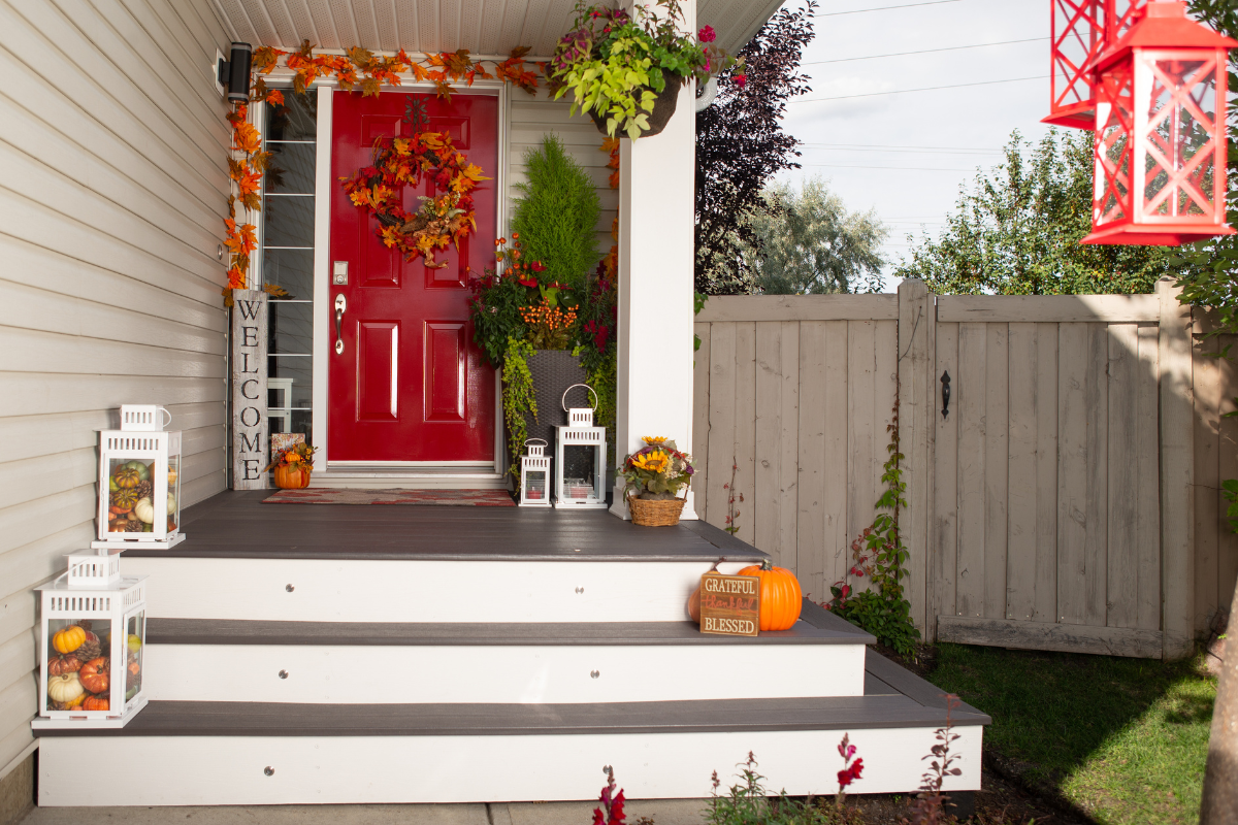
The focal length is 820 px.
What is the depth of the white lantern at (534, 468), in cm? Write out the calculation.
Endpoints: (535, 438), (534, 506)
True size ≈ 28.4 cm
Size in pixels = √((535 − 534)² + (506 − 438)²) = 68 px
Distance = focal length × true size ÷ size in pixels = 820 × 28.4 ÷ 68 = 342.5 cm
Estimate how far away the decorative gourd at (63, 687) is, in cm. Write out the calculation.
Endpoints: (47, 688), (84, 688)
True size ≈ 8.7 cm
Size in pixels = 84 − 47 = 37 px
Distance = focal length × true size ÷ size in pixels = 820 × 8.7 ÷ 37 = 192.8 cm
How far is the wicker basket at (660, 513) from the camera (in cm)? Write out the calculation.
Endpoints: (628, 499), (686, 501)
True size ≈ 21.1 cm
Size in pixels = √((686 − 628)² + (501 − 499)²) = 58 px
Distance = focal length × true size ÷ size in pixels = 820 × 21.1 ÷ 58 = 298.3 cm
